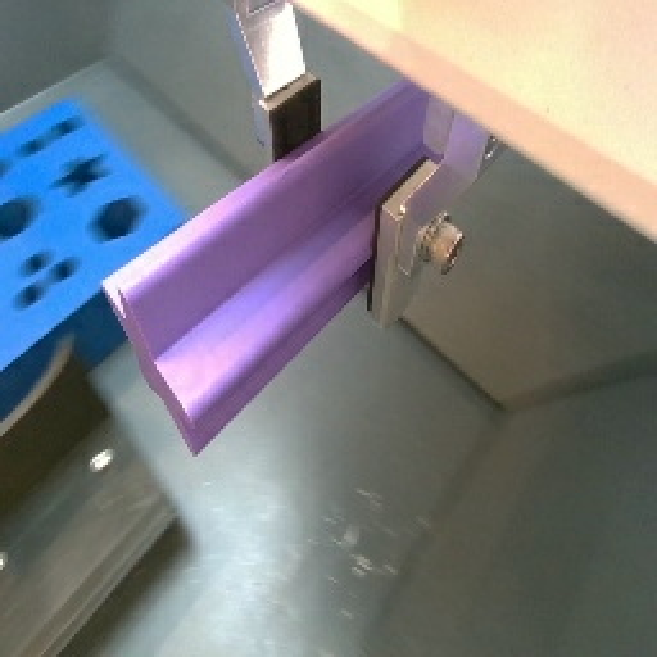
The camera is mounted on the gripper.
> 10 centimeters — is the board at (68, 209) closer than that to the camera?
No.
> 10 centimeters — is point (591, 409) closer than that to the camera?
No.
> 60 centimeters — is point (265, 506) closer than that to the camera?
Yes.
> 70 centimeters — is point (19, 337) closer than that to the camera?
Yes.
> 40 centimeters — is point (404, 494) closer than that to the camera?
Yes.
